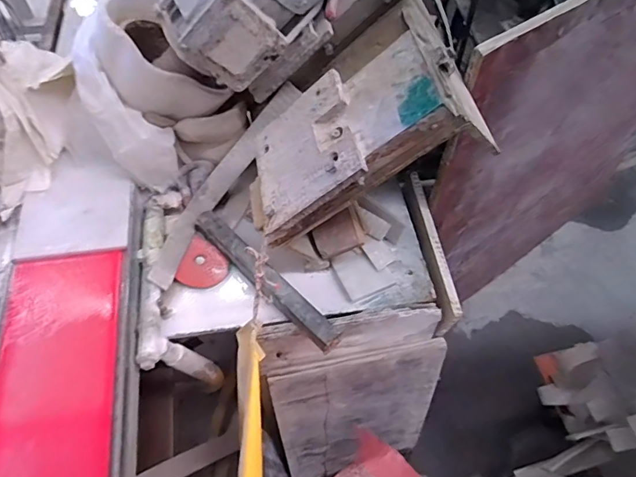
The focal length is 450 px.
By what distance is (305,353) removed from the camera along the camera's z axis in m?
0.753

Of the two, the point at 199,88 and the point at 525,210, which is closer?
the point at 199,88

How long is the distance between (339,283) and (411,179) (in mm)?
274

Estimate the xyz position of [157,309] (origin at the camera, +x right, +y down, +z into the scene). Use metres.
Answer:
(-0.226, 0.099, 0.636)

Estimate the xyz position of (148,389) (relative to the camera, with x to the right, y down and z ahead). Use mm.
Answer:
(-316, 282, 846)

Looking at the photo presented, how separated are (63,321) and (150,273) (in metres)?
0.125

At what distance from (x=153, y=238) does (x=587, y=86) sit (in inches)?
34.15

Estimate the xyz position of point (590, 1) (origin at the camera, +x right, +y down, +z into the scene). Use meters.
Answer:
(0.395, -0.344, 0.653)

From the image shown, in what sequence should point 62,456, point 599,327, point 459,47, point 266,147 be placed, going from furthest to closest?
1. point 599,327
2. point 459,47
3. point 266,147
4. point 62,456

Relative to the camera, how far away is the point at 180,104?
0.674 meters

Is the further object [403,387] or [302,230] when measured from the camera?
[403,387]

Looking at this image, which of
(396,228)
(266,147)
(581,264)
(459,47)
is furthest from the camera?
(581,264)

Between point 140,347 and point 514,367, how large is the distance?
3.912 feet

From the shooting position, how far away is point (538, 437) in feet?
4.087

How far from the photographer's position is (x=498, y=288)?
163.5 cm

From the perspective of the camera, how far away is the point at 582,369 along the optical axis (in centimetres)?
100.0

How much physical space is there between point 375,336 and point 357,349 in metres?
0.038

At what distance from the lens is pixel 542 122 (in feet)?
2.864

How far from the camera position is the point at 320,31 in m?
0.630

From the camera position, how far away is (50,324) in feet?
1.920

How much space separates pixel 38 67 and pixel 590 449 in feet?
4.314

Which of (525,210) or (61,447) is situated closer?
(61,447)

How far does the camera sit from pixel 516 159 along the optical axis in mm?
901
